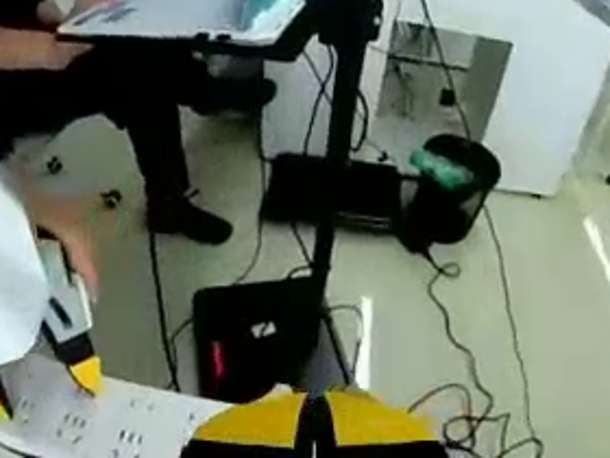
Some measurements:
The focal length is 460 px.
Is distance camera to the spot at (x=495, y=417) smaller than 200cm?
yep
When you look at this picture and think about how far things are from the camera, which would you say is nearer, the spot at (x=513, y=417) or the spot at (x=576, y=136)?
the spot at (x=513, y=417)
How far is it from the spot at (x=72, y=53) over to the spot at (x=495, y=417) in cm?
123.2cm
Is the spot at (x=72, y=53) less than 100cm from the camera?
yep
